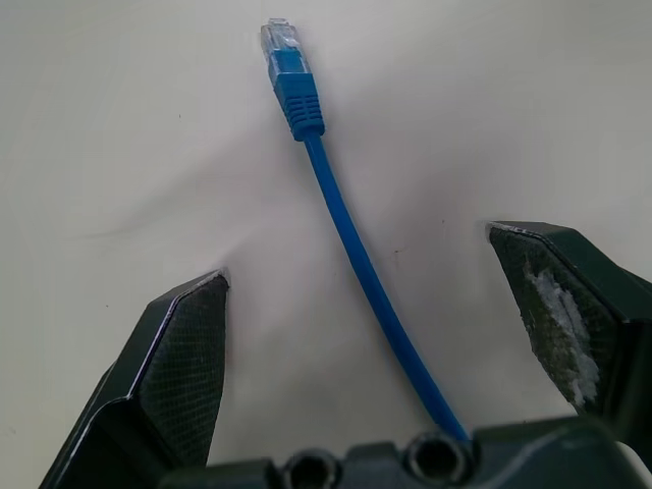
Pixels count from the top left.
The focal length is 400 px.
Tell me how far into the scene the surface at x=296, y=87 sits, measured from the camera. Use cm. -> 10.8
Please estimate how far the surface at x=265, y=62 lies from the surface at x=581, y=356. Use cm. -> 11.0
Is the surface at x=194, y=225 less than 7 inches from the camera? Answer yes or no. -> Yes
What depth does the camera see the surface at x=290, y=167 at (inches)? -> 4.5
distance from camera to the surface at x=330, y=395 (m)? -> 0.101
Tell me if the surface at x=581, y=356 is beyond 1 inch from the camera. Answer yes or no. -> Yes
